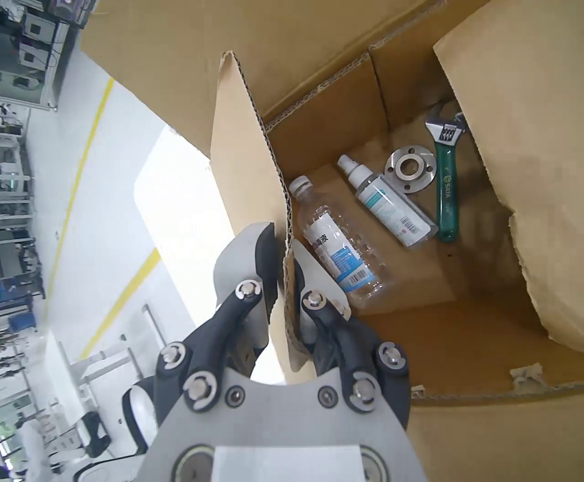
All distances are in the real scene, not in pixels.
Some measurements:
Any idea how far the spot at x=357, y=286 is from the spot at x=197, y=185? Round it. Say it as you would aloud.
=> thirty-seven centimetres
Length of the straight line joining the cardboard box at x=319, y=123 and the spot at x=116, y=327? Round it. Say it as you would aloud.
=> two hundred seventy-one centimetres
What's the camera's distance to the spot at x=408, y=311? Round it. Say it as you would aloud.
=> twenty-six centimetres
Any idea how far the spot at x=104, y=396 is from the spot at x=246, y=195? Round it. Say it as you would aloud.
=> three hundred sixty-six centimetres
Looking at this photo, what's the depth of the cardboard box at x=319, y=123? Round it. Say it as you would aloud.
=> nineteen centimetres
I need to know if the spot at x=309, y=206 is closer than 40 centimetres to the camera. Write 1 for yes and 0 for no.
=> 1
How far back from the lens is the spot at x=246, y=195? Round it. Say it as you would aloud.
=> fifteen centimetres
Which is closer: the spot at x=116, y=327, the spot at x=197, y=185?
=> the spot at x=197, y=185
